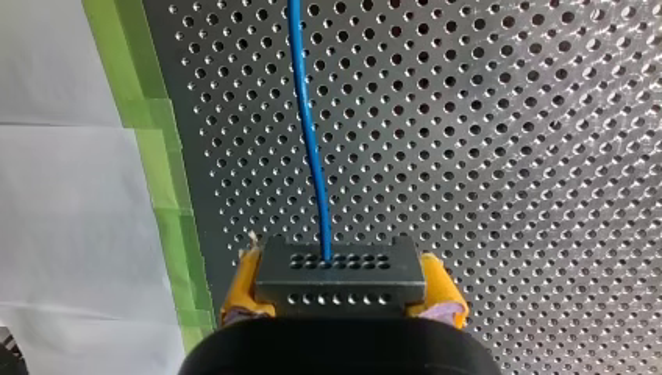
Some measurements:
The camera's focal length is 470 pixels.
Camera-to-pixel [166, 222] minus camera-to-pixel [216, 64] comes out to 8.4 centimeters.
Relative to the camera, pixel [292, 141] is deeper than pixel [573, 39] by 6.7 centimeters.
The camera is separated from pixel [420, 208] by 42.1 centimeters.
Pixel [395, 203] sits 42.3 centimeters from the camera.
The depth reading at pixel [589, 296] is 44.5 centimeters.
